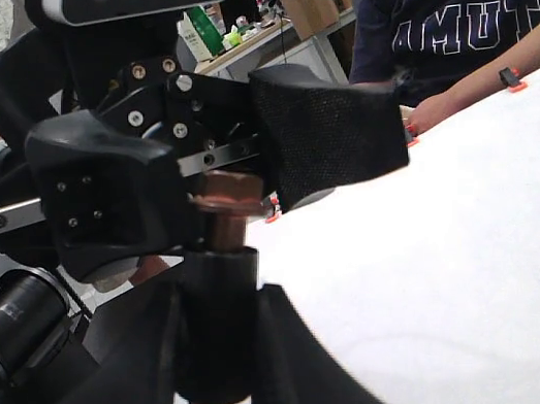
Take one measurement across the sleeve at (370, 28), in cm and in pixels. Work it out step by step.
True size ≈ 7.3 cm
Endpoints: (356, 28), (391, 28)
Apparent size = 391 - 356 = 35 px
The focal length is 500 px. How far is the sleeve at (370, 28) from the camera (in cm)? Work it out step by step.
Depth = focal length × true size / apparent size = 500 × 7.3 / 35 = 104.3 cm
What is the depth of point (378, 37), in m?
1.054
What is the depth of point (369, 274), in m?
0.464
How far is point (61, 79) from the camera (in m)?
0.235
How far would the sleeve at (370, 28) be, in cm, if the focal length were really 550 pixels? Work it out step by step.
Depth = focal length × true size / apparent size = 550 × 7.3 / 35 = 114.7 cm
